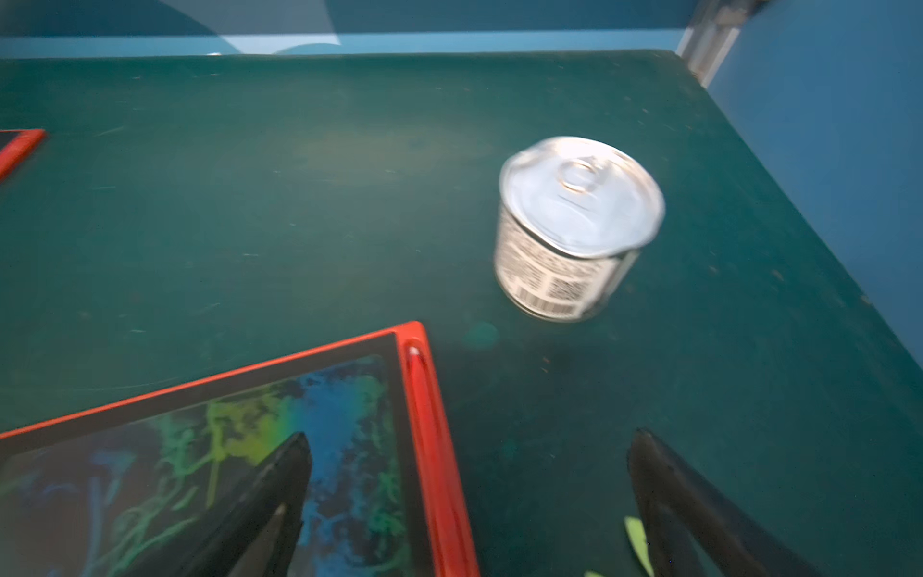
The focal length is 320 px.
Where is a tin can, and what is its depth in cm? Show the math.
Location: (581, 201)
Edge pixels: (500, 178), (628, 270)
Size in the image = sqrt((628 - 500)^2 + (270 - 178)^2) = 158 px
Physical size ≈ 7.8 cm
Distance from the camera = focal length * physical size / size in the image = 320 * 7.8 / 158 = 15.8 cm
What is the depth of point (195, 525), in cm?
6.3
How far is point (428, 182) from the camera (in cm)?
25.7
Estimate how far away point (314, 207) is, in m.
0.240
